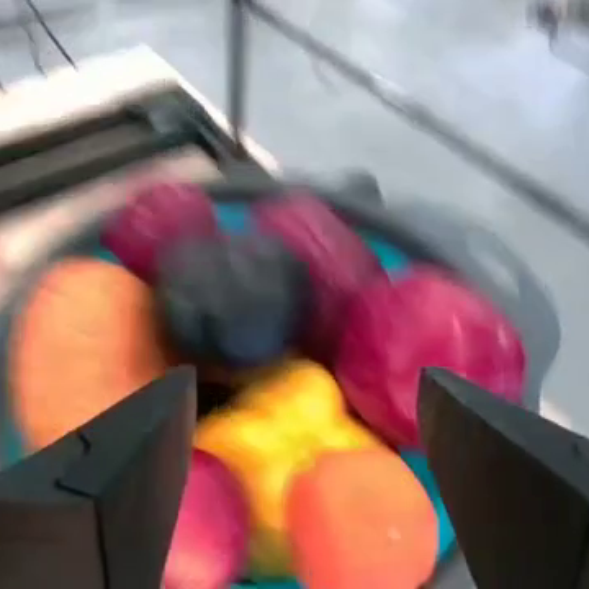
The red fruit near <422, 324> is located 6.7 cm from the end effector's fingertips.
